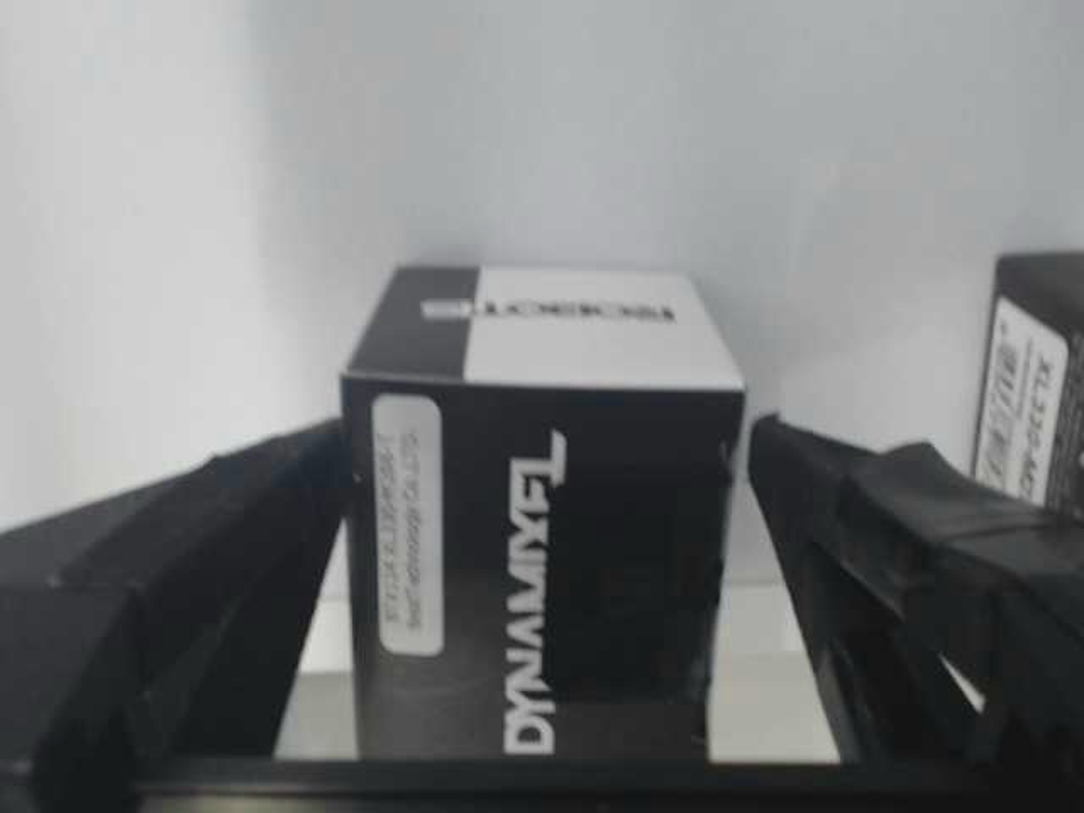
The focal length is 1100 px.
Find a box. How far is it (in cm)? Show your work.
Position in the image: (544, 415)
Endpoints: (353, 513), (724, 513)
Size in the image = 724 - 353 = 371 px
True size ~ 4.6 cm
Depth = focal length * true size / size in the image = 1100 * 4.6 / 371 = 13.6 cm
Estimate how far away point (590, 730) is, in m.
0.149
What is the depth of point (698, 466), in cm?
13.5
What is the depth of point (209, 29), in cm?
16.9
